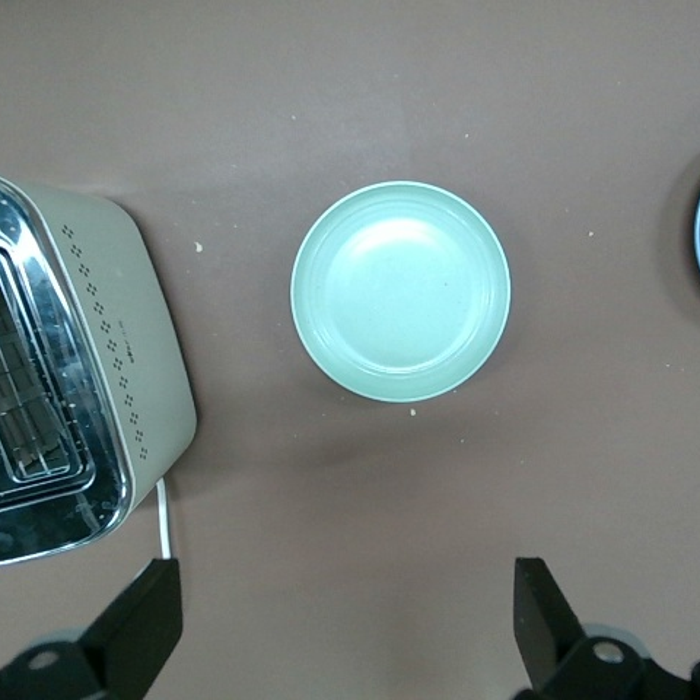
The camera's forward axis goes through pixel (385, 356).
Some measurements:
Find the displacement vector from the gripper fingertips to the toaster, in cm, with components along the camera axes, x right, y down, z forward.
=> (-20.0, -10.1, 17.7)
